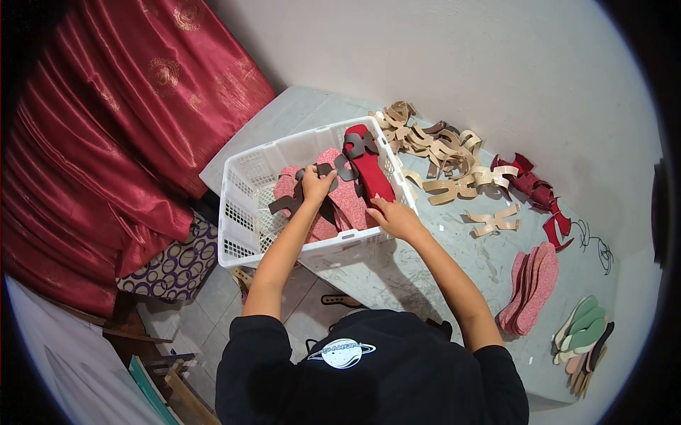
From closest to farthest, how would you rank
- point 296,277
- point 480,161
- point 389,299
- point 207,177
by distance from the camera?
point 389,299 < point 480,161 < point 207,177 < point 296,277

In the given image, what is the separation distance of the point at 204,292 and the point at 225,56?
158.2 cm

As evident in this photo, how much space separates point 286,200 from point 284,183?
0.04 meters

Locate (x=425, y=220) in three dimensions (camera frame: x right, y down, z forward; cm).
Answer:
(26.5, 2.1, 60.1)

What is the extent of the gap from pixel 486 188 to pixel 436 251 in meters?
0.43

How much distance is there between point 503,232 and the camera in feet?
1.74

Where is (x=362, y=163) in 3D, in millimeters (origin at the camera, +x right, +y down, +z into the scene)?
(72, -128, 546)

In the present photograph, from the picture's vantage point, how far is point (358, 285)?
0.55 meters

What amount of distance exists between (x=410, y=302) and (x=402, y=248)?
0.493 ft

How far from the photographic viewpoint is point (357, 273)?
1.874 feet

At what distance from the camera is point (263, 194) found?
73.0 centimetres

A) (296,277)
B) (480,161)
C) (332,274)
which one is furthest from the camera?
(296,277)

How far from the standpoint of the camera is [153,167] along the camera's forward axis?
864 mm

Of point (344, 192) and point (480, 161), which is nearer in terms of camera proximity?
point (344, 192)

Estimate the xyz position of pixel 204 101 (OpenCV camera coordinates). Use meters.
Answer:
(-0.615, -0.533, 0.804)

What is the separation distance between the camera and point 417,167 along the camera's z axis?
2.224 feet

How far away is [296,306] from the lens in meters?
1.26

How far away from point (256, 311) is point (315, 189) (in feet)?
0.92

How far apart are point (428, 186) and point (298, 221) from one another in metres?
0.43

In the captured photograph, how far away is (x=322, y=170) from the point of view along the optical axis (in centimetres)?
52.6

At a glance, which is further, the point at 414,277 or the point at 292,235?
the point at 414,277

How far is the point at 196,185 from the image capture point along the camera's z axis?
0.94m
